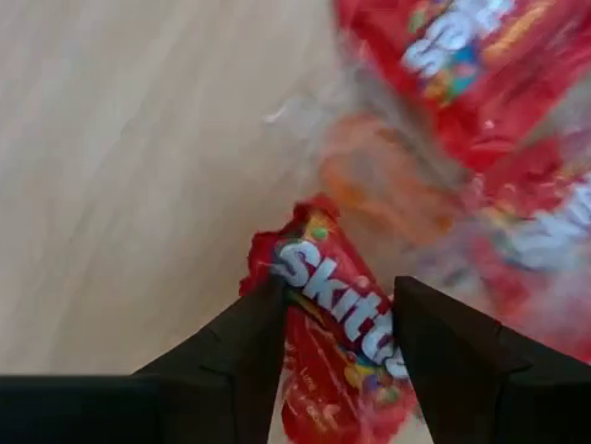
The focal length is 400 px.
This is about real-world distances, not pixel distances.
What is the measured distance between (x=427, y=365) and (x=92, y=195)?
97 mm

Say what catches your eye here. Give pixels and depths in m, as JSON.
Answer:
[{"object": "red candy packet", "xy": [334, 333], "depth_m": 0.097}]

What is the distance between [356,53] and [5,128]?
101 millimetres

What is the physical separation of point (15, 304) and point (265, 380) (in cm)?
7.6

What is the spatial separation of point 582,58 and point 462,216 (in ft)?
0.20

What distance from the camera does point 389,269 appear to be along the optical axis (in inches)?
4.90

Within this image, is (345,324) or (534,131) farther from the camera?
(534,131)

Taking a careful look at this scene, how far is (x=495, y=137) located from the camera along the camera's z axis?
0.12m

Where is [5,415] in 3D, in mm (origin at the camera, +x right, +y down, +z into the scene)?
(-27, 18, 37)

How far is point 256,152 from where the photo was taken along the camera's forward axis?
0.388ft

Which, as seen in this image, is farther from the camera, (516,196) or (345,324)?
(516,196)

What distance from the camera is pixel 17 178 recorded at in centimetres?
10.9

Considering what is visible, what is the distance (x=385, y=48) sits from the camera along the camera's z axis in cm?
11.5

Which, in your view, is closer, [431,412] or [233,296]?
[431,412]

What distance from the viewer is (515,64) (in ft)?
0.38

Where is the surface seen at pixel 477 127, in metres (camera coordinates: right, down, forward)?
(0.054, -0.028, 0.117)

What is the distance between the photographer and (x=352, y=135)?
0.12 meters

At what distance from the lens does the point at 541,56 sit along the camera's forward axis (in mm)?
117
